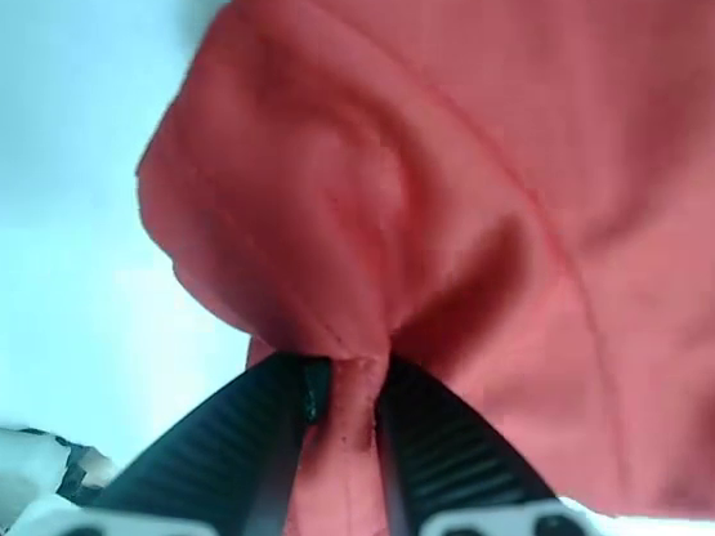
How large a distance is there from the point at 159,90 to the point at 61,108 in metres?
0.024

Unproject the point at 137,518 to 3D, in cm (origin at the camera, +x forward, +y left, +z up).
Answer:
(7.7, 2.9, -3.3)

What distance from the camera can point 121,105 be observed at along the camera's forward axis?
11.7cm

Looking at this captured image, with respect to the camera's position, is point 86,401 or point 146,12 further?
point 86,401

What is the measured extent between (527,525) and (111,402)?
0.143 metres

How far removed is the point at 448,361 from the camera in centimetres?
13.1

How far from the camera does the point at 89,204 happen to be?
5.32 inches

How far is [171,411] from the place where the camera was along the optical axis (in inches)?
6.96

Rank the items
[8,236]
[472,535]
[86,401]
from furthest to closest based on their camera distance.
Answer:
[86,401] → [8,236] → [472,535]

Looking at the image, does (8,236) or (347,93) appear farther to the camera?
(8,236)

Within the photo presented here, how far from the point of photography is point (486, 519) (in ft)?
0.255

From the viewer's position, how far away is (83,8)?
0.107m

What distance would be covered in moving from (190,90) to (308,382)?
0.198 ft

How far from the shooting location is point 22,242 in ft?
0.483

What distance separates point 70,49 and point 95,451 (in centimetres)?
13.8

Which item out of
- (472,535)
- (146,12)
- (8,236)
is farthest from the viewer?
(8,236)

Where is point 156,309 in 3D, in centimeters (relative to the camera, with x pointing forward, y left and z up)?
(15.2, 5.2, -1.1)

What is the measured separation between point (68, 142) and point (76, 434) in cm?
11.1

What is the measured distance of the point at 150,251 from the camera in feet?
0.458

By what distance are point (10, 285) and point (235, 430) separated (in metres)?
0.096

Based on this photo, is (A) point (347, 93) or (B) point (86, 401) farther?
(B) point (86, 401)

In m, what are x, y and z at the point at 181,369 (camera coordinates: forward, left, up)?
(0.164, 0.049, -0.028)

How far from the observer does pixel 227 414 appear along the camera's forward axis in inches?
4.02
